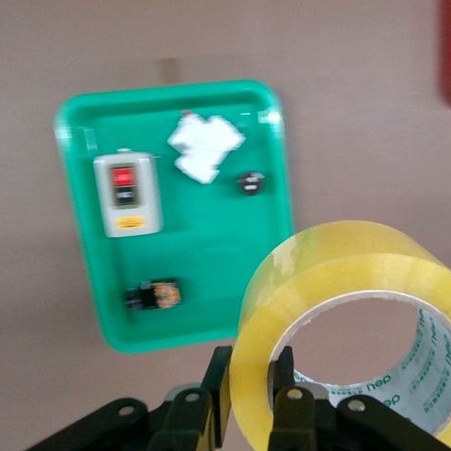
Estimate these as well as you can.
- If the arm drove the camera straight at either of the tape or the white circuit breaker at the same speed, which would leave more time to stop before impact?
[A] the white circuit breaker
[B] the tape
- A
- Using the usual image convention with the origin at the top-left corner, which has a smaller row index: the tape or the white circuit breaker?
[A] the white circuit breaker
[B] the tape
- A
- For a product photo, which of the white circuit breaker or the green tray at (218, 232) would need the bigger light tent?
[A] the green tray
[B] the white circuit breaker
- A
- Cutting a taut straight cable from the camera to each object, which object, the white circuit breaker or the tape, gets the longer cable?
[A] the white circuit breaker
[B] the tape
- A
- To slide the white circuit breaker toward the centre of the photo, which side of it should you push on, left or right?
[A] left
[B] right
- A
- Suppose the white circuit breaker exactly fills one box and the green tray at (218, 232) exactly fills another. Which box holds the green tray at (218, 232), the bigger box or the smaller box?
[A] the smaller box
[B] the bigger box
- B
